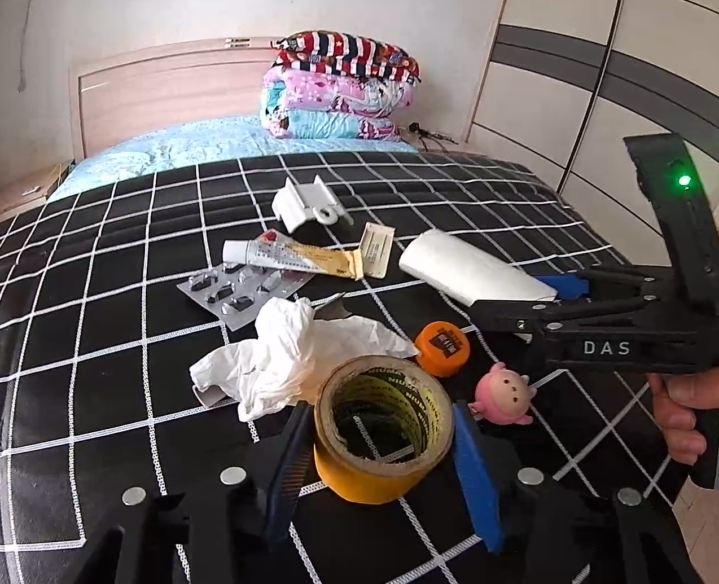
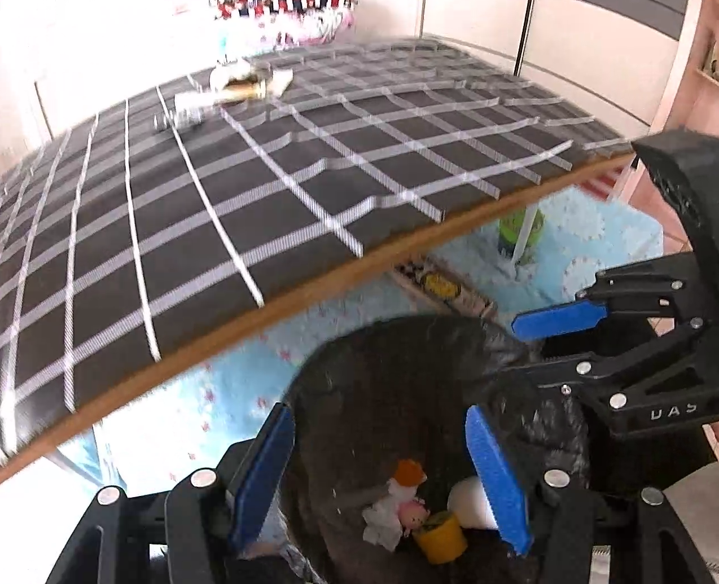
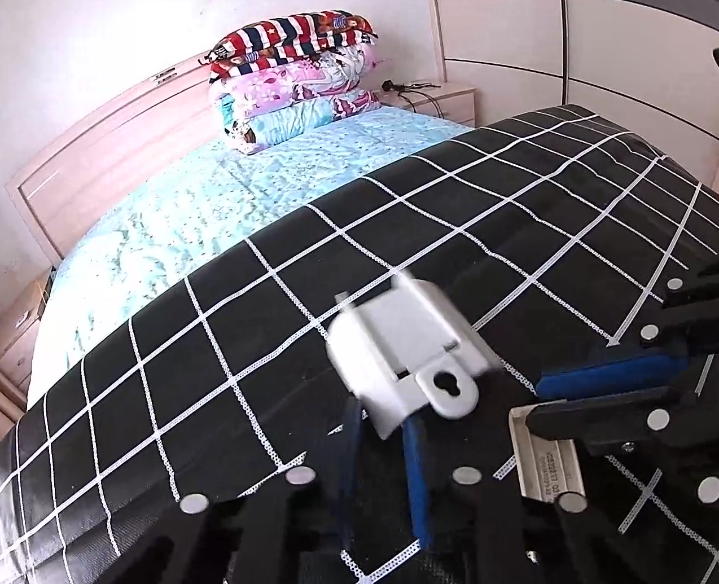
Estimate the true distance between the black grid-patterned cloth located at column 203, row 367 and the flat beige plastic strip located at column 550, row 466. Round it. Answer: Best guess: 16cm.
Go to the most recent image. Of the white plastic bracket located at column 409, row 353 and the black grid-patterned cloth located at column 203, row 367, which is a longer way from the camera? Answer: That's the black grid-patterned cloth.
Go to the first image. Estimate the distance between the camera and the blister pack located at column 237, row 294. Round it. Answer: 20cm or so.
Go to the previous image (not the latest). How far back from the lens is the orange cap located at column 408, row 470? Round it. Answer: 33cm, roughly.
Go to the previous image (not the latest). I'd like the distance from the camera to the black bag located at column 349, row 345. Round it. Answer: Looks like 24cm.
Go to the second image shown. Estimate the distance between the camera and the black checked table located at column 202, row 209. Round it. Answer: 18cm from the camera.
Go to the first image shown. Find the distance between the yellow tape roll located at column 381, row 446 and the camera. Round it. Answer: 15cm, roughly.
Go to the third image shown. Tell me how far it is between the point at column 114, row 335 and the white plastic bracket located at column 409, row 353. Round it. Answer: I get 19cm.
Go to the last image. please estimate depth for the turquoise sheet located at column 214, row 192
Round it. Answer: 100cm, roughly.
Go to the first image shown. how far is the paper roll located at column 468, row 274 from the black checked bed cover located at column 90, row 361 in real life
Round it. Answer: Somewhere around 23cm.
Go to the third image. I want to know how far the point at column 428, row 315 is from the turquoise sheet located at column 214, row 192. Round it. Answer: About 105cm apart.
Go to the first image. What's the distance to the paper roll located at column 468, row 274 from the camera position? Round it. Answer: 21cm from the camera.
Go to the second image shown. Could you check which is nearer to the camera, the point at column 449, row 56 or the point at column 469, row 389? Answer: The point at column 469, row 389, by the look of it.
